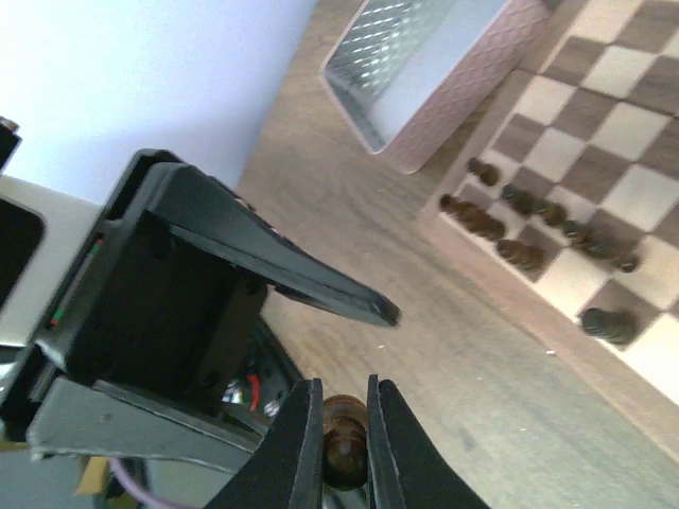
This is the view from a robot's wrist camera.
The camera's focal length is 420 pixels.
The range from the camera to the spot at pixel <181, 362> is 0.150 meters.
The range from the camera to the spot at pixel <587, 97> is 0.264 meters.
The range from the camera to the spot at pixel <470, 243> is 0.305 meters.
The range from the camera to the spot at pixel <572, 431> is 0.252 meters.
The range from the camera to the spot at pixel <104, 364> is 0.124 meters.
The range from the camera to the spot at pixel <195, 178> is 0.125 meters.
